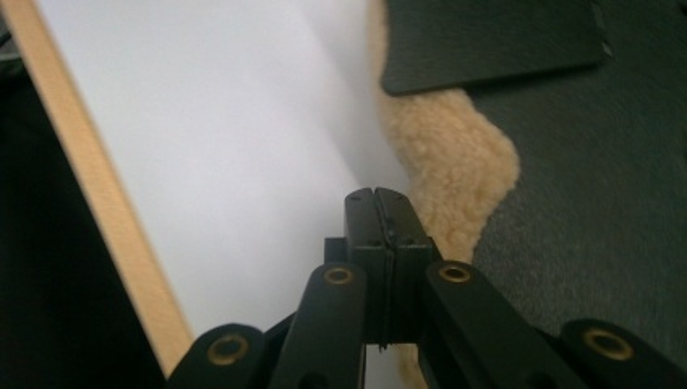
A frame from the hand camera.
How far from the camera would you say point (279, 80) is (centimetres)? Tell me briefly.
Point (279, 80) sits 14.2 centimetres from the camera.

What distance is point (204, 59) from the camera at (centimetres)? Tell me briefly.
From the lens, point (204, 59) is about 14.4 centimetres away.

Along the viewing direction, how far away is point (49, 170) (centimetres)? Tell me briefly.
From where the picture was taken, point (49, 170) is about 19.3 centimetres away.

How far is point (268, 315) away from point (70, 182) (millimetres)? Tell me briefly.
The direct distance between point (268, 315) and point (70, 182) works out to 152 millimetres.

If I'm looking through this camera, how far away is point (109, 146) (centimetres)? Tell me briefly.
The depth of point (109, 146) is 13.6 centimetres.

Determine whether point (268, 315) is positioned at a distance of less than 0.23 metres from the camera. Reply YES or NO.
YES.

